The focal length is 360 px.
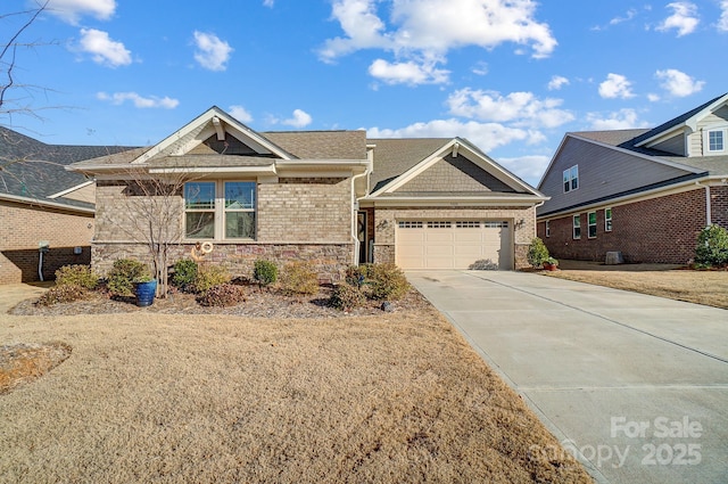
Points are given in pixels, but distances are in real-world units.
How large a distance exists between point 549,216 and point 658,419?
23.8 m

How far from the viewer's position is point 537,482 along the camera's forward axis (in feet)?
7.38

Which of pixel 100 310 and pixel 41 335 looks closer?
pixel 41 335

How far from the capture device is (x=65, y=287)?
800 centimetres

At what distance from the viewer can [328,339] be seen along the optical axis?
5156 millimetres

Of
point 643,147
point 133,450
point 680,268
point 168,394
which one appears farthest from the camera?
point 643,147

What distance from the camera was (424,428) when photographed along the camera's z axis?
2.86 metres

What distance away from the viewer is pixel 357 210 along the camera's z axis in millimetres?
15594

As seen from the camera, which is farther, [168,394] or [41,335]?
[41,335]

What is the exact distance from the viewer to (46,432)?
2.85 metres

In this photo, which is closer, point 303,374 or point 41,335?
point 303,374

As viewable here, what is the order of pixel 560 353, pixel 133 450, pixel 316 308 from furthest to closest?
1. pixel 316 308
2. pixel 560 353
3. pixel 133 450

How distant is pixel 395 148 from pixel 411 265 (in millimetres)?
8131

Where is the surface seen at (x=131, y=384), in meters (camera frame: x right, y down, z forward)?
(-2.36, 1.44, 3.66)

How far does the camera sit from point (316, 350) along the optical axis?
471cm

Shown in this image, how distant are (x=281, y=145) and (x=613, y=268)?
14419 mm

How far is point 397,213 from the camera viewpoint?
1545cm

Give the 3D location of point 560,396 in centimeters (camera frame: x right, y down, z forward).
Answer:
(187, 147, 344)

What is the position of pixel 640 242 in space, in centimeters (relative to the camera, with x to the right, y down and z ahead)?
(1232, 0, 1608)

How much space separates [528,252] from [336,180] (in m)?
9.19

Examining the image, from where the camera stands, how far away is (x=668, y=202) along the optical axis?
48.7 feet

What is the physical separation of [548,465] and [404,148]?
63.0 feet

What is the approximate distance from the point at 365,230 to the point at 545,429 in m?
13.6
